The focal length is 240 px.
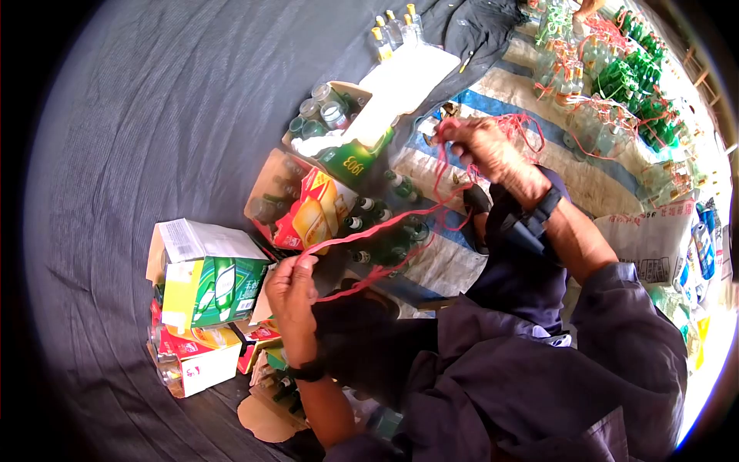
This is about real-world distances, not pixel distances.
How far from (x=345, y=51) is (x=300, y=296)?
39.53 inches

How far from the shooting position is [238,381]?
0.65 metres

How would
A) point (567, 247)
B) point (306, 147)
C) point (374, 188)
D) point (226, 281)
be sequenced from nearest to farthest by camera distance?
point (567, 247), point (226, 281), point (306, 147), point (374, 188)

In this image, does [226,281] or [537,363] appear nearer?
[537,363]

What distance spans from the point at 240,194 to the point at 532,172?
0.89 meters

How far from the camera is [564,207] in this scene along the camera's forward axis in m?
0.26

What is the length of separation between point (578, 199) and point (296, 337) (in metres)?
1.00

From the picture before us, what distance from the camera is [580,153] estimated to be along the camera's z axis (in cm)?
68.8

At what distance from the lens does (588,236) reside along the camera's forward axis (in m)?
0.24

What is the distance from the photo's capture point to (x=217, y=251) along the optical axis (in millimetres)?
538

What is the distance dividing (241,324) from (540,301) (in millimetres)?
918

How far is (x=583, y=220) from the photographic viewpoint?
0.804 ft

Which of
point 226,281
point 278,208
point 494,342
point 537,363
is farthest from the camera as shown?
point 278,208

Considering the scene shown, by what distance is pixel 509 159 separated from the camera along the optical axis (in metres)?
0.28

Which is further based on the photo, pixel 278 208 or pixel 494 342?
pixel 278 208

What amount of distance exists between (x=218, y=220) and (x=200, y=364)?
51.2 cm

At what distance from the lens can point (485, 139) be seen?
278mm

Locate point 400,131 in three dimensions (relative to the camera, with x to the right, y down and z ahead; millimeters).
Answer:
(61, -416, 925)

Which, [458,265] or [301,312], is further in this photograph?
[458,265]

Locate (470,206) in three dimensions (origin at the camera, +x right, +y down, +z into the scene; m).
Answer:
(0.282, -0.081, 0.749)

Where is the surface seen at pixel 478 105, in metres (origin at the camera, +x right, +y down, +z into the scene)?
(0.400, -0.540, 0.857)

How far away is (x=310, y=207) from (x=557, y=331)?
752 mm

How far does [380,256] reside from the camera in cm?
71.6
